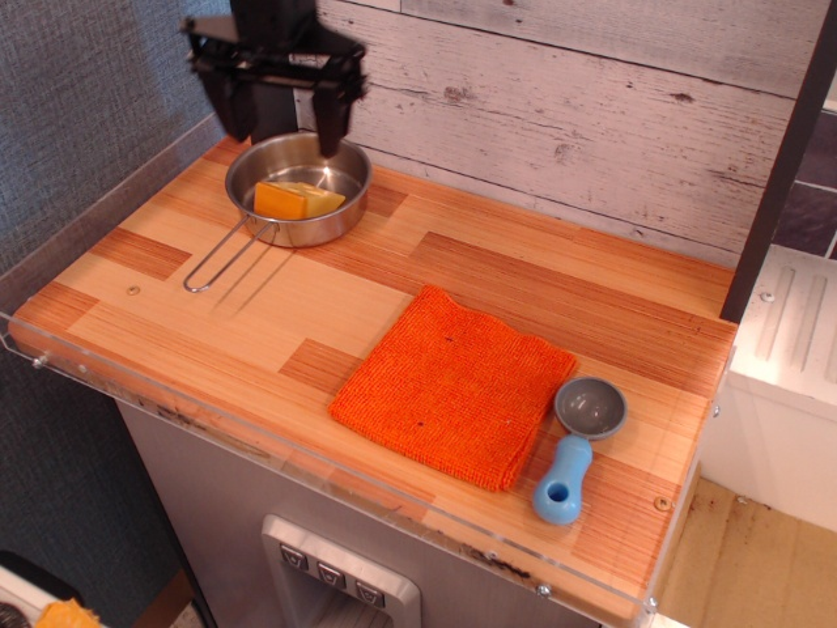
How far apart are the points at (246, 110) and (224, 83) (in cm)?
3.5
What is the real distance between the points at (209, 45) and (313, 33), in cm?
5.9
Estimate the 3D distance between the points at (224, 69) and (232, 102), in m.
0.021
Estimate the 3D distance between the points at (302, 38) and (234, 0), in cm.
3.9
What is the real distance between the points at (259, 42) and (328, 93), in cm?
4.3
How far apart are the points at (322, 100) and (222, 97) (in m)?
0.060
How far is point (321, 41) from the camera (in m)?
0.413
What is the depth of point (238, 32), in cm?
40.7
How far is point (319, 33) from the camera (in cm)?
41.8
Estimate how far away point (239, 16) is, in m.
0.399
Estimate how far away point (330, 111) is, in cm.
42.5
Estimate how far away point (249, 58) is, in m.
0.435
